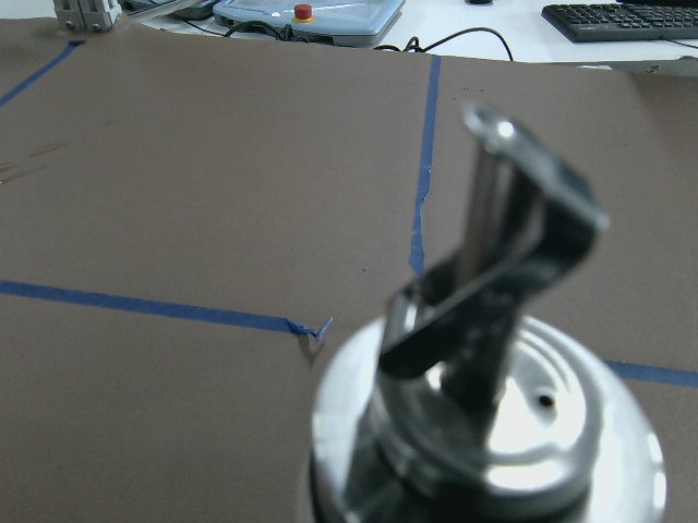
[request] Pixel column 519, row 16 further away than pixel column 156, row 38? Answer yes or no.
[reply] yes
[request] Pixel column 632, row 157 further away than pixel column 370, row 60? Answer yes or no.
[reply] no
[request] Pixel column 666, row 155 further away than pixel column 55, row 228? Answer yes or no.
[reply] yes
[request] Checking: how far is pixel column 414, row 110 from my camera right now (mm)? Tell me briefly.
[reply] Pixel column 414, row 110 sits about 481 mm away.
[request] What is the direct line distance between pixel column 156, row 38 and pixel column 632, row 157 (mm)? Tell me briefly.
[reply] approx 515 mm
